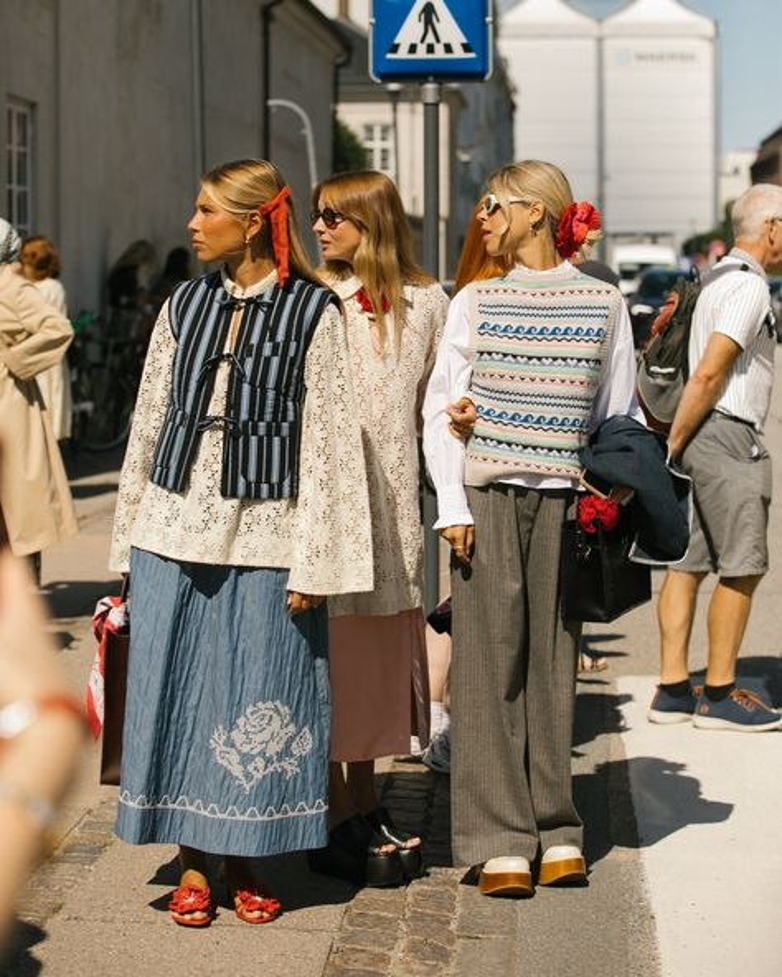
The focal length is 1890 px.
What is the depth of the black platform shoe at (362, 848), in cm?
502.7
